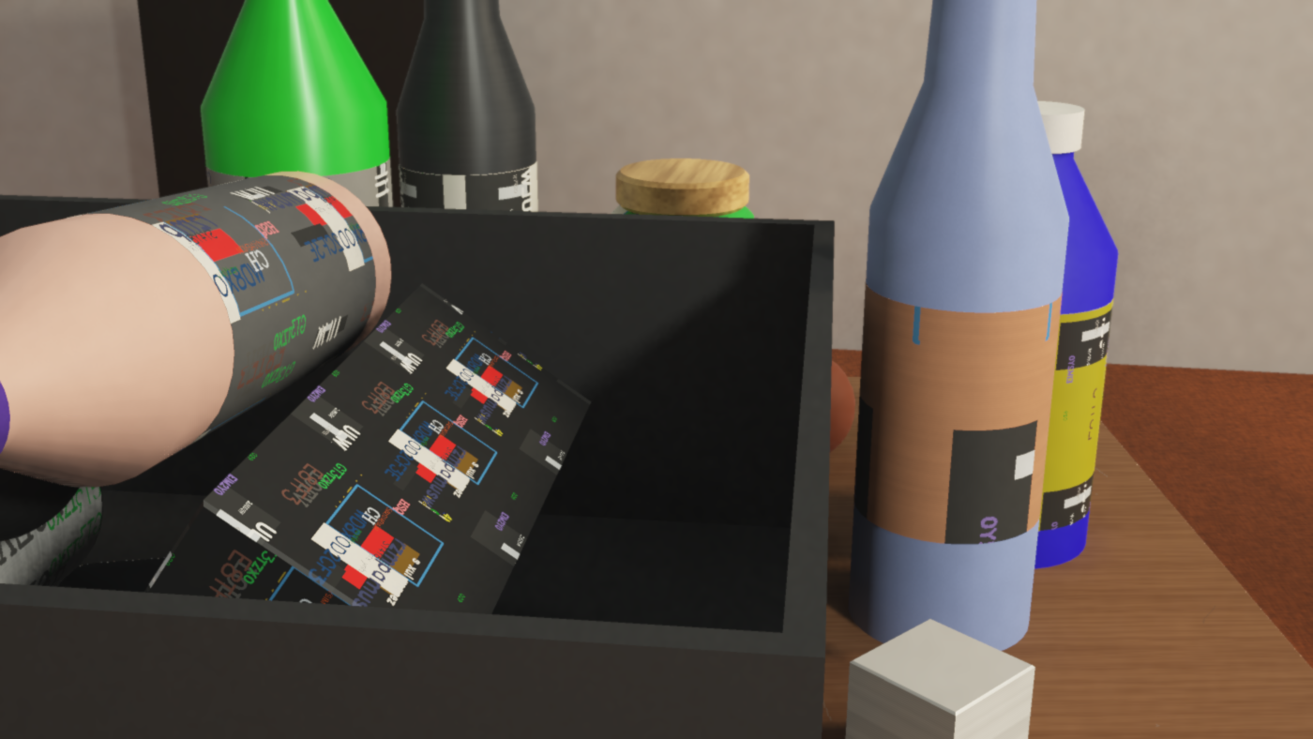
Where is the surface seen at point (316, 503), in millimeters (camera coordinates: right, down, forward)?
(-77, 30, 324)

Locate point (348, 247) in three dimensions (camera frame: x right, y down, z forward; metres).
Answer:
(-0.093, -0.037, 0.436)

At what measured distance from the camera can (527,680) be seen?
23.5 cm

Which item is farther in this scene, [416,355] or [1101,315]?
[1101,315]

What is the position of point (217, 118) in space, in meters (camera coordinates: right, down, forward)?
(-0.162, -0.092, 0.530)

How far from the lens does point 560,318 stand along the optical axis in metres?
0.525

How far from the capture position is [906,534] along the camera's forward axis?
1.477 ft

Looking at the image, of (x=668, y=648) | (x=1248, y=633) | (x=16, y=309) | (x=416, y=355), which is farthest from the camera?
(x=1248, y=633)

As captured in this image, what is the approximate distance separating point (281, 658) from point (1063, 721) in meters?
0.266

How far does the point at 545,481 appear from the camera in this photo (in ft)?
1.311

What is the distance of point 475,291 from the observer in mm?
526

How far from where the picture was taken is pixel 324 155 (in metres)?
0.531

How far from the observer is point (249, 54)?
1.730 feet

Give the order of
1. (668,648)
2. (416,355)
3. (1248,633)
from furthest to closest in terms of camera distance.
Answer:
(1248,633) → (416,355) → (668,648)

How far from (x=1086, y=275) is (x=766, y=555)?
0.149m

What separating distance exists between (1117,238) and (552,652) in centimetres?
330.4

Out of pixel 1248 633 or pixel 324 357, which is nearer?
pixel 324 357

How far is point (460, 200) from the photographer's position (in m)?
0.609

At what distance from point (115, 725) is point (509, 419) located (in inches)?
7.18

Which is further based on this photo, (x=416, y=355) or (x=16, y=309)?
(x=416, y=355)

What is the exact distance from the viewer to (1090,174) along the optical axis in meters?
3.297

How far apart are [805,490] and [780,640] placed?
6.0 cm

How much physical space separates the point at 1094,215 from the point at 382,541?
28.4 cm
